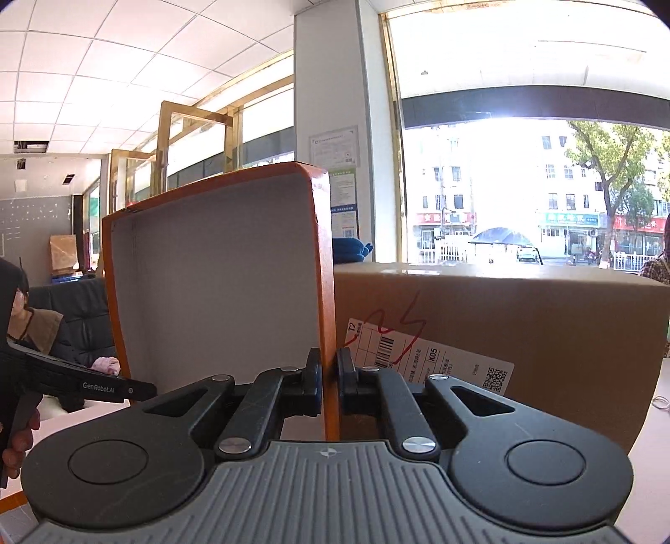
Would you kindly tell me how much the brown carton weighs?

I'm sorry, but I can't tell its weight from a photo.

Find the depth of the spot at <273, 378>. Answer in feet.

0.3 ft.

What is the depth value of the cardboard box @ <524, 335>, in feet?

0.5 ft.

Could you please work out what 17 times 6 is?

It is 102.

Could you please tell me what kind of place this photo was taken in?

Indoors, beside large street-facing windows

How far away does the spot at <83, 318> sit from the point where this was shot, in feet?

4.4 ft.

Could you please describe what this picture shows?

A dark gripper is closed on the edge of an open, orange-rimmed box with a pale interior, next to a brown carton with a shipping label, and large windows behind them look out on a street with trees and shops.

